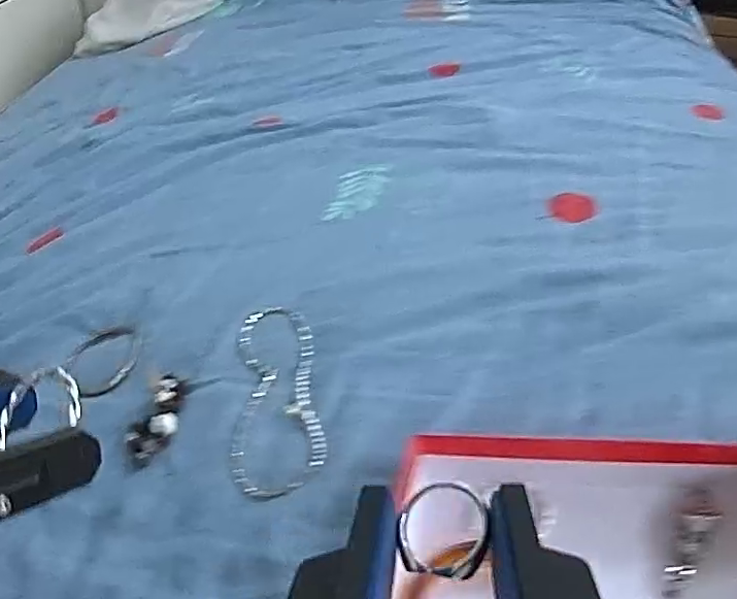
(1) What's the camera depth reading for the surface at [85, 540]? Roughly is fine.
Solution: around 35cm
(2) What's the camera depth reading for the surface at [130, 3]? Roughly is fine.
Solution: around 142cm
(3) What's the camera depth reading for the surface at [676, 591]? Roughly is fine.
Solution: around 26cm
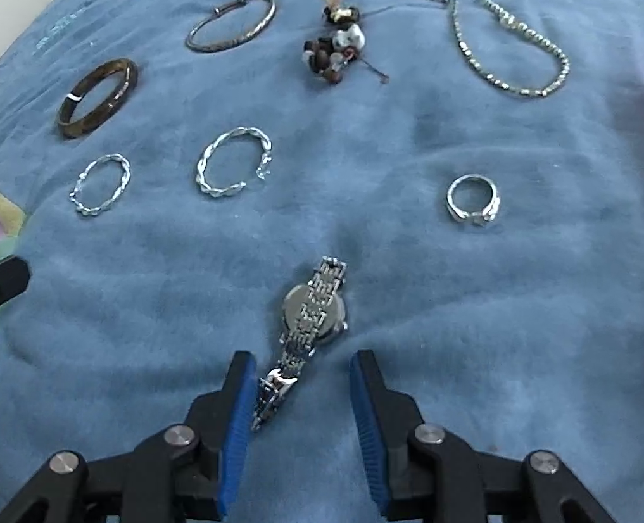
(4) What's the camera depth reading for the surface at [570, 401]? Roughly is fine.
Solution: around 10cm
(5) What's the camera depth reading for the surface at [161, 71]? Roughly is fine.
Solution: around 23cm
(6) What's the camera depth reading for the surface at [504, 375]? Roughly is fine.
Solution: around 11cm
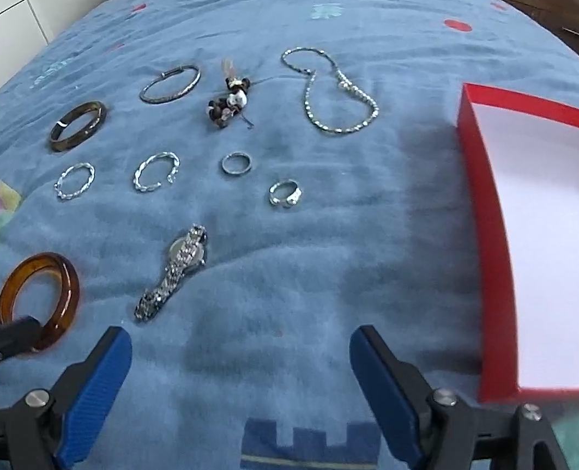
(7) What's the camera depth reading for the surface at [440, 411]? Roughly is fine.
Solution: around 7cm
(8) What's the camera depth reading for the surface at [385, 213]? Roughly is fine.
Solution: around 18cm
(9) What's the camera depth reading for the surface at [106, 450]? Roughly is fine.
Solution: around 12cm
